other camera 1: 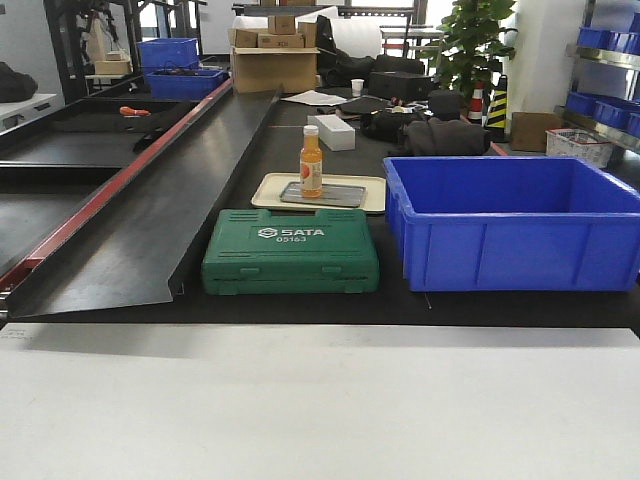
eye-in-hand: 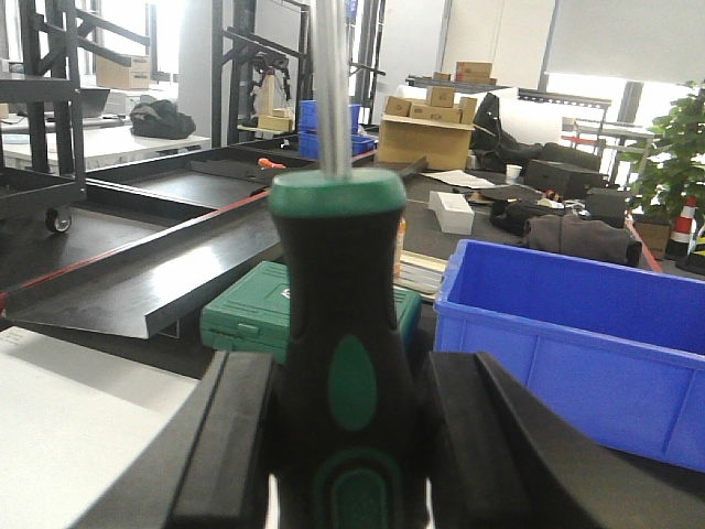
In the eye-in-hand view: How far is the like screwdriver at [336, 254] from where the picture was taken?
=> 9.3 centimeters
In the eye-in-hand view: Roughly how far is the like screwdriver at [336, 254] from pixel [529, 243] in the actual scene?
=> 140.7 centimeters
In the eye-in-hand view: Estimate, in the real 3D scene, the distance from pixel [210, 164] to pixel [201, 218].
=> 136.8 centimeters
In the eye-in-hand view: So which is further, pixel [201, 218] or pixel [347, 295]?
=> pixel [201, 218]
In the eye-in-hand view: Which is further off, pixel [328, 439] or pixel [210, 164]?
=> pixel [210, 164]
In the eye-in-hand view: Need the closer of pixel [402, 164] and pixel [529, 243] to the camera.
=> pixel [529, 243]
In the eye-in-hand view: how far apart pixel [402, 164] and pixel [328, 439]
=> 260.3 centimeters
